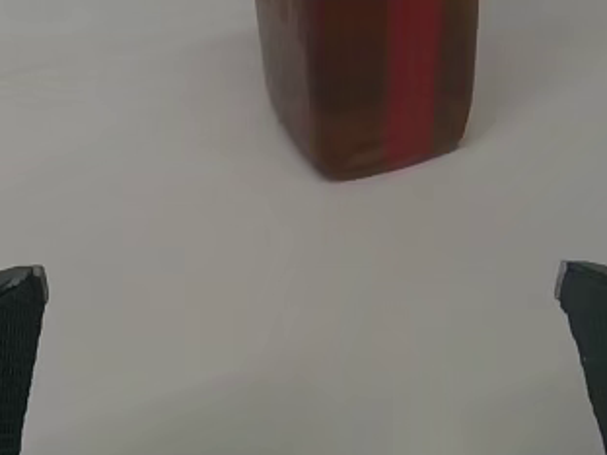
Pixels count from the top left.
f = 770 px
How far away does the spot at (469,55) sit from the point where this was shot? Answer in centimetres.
around 18.9 centimetres
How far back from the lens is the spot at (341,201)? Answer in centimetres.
around 18.9 centimetres
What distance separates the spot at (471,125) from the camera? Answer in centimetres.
around 20.7 centimetres
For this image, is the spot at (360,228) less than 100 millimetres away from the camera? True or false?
false
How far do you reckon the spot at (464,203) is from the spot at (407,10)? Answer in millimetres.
around 47 millimetres
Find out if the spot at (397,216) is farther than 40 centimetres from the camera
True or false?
false
